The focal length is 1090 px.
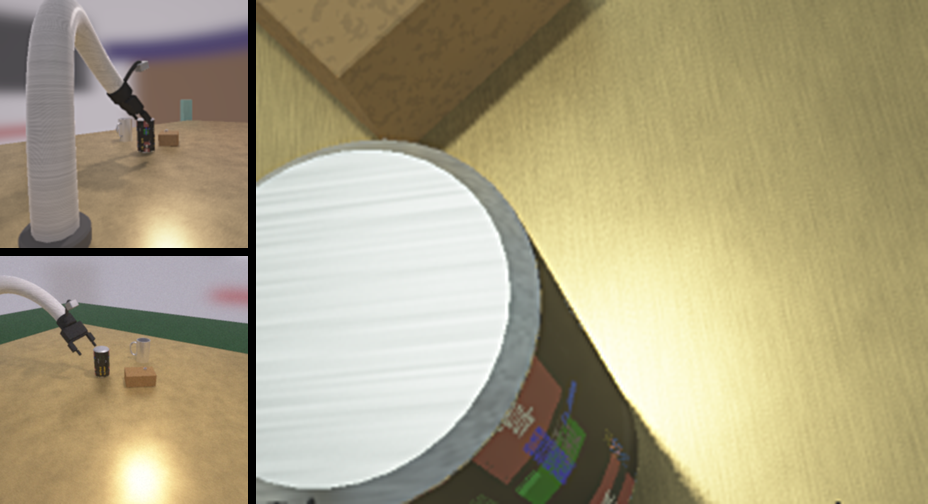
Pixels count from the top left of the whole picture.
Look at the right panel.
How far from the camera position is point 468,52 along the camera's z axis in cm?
31.8

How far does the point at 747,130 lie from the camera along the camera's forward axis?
31.2cm

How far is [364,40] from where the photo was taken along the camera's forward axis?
0.940 ft

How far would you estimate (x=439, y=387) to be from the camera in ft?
0.554
